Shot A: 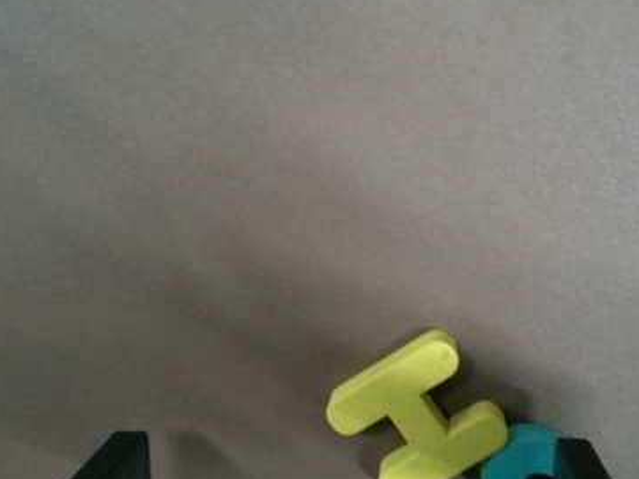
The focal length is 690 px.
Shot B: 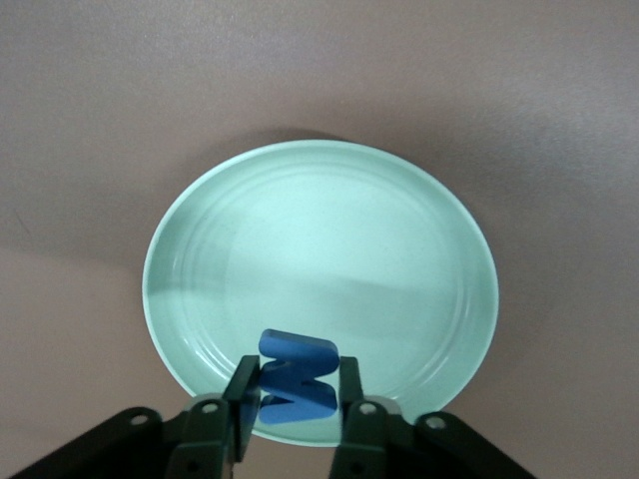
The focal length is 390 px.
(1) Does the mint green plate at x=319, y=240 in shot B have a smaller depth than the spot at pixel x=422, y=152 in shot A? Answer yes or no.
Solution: No.
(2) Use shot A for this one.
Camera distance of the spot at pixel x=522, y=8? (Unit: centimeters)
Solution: Approx. 13.3 cm.
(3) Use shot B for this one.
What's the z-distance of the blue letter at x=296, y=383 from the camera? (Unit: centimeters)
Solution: Approx. 14.5 cm.
